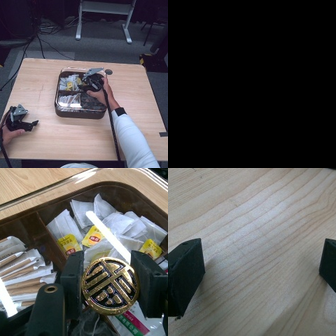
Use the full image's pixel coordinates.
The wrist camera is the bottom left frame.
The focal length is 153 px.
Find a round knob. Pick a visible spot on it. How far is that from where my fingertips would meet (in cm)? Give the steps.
Where the fingertips would meet: pixel (106, 260), depth ~ 11.2 cm
Round knob: pixel (109, 285), depth ~ 8.5 cm
Ahead = object depth - fingertip depth = 8.5 - 11.2 = -2.7 cm
Right of the fingertips ~ 0.0 cm
Down from the fingertips ~ 1.3 cm
Total distance = sqrt(ahead**2 + right**2 + down**2) = sqrt((-2.7)**2 + 0.0**2 + 1.3**2) = 3.0 cm
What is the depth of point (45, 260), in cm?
20.3
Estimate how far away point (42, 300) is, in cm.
6.1
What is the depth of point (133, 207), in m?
0.214
